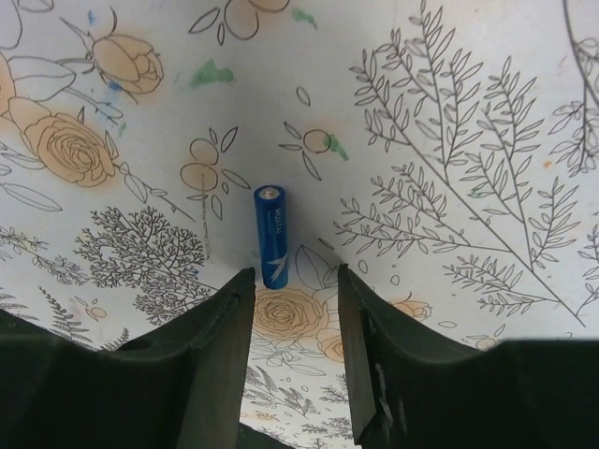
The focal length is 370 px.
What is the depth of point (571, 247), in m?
0.133
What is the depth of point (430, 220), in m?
0.130
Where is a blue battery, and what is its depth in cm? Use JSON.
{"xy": [271, 236], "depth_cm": 13.0}
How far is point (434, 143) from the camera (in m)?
0.111
